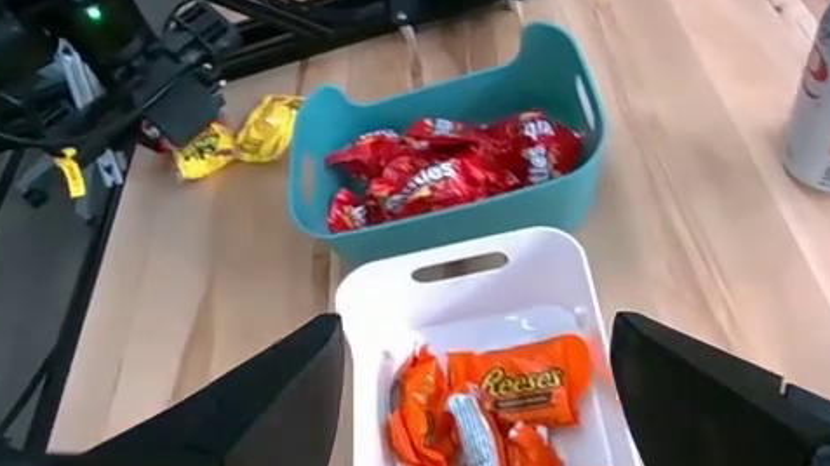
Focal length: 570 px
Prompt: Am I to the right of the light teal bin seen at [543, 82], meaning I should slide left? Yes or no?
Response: no

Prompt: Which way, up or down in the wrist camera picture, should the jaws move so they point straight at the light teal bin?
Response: up

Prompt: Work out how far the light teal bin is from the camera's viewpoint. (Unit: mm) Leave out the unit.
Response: 420

